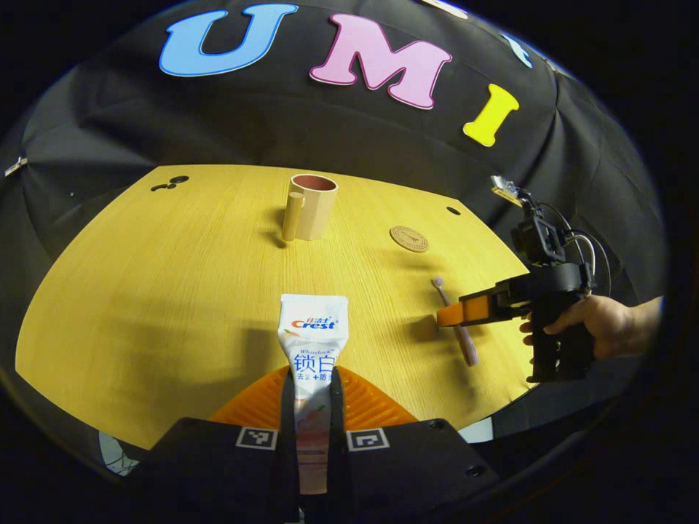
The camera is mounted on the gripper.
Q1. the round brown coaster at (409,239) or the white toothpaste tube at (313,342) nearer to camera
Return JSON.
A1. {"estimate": "white toothpaste tube"}

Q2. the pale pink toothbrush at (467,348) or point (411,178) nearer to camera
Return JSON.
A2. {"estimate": "pale pink toothbrush at (467,348)"}

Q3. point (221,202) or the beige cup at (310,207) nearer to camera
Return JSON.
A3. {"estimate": "beige cup at (310,207)"}

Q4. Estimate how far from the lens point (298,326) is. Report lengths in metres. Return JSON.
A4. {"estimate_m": 0.139}

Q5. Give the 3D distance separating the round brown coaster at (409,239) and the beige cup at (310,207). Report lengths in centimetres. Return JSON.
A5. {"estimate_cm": 24.0}

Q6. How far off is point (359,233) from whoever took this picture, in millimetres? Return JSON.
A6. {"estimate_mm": 450}

